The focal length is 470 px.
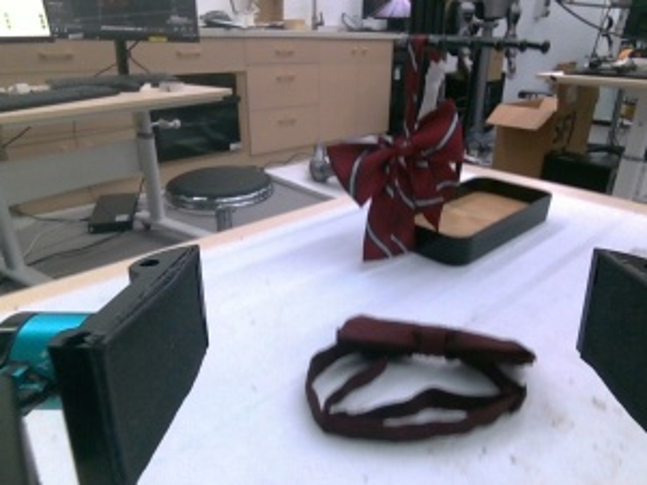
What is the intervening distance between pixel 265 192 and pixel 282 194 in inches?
48.39

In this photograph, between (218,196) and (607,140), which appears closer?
(218,196)

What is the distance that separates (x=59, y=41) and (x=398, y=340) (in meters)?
2.366

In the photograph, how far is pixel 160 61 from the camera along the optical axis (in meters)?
2.384

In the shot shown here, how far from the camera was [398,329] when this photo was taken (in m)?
0.285

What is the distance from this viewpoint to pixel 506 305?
1.167ft

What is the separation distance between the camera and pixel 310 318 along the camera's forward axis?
0.341 metres

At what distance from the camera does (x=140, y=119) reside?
1840 millimetres

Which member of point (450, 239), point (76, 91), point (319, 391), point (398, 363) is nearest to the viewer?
point (319, 391)

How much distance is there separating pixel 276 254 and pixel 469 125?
3468mm

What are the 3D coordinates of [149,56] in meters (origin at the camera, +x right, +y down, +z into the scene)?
(-0.856, -0.917, 2.337)

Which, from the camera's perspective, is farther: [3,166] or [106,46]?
[106,46]

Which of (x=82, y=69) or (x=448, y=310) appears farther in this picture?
(x=82, y=69)

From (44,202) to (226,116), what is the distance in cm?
108.4

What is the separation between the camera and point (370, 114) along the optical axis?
353.4cm

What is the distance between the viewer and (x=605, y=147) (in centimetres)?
318.2

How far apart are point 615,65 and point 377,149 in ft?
6.983

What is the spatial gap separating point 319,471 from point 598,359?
163mm

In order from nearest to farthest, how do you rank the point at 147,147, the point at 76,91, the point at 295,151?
the point at 76,91 < the point at 147,147 < the point at 295,151

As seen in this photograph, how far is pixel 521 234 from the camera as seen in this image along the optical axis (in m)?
0.480

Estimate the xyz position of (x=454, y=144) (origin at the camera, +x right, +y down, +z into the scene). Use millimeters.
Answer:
(117, -87, 410)

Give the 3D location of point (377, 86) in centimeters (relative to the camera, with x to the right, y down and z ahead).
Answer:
(40.7, -116.7, 348.5)

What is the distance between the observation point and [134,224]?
2.125 meters
